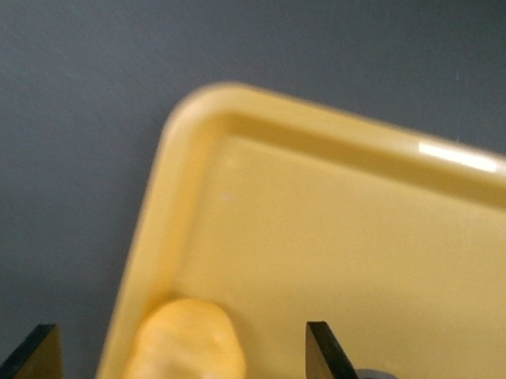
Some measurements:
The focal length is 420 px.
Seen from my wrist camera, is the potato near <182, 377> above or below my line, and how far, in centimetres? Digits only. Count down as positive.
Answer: 3.6
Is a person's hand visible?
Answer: No, there's no hand visible.
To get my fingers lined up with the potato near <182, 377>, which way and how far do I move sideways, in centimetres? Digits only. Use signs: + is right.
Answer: -0.4
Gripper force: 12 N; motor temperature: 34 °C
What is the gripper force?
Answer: The gripper force is 12 N.
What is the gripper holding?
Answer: The gripper doesn't appear to be holding anything; its fingers are apart.
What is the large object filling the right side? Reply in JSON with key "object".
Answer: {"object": "yellow tray"}
